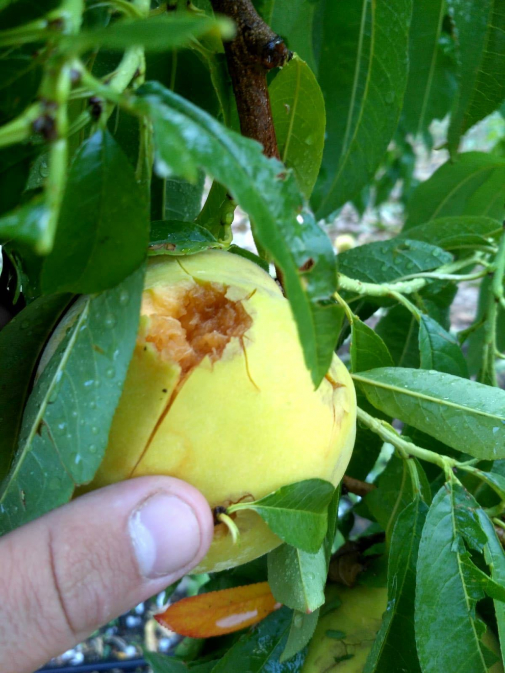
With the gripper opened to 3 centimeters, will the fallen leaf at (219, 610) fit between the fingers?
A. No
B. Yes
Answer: B.
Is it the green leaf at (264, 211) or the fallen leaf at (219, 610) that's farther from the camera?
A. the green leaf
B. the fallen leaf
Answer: B.
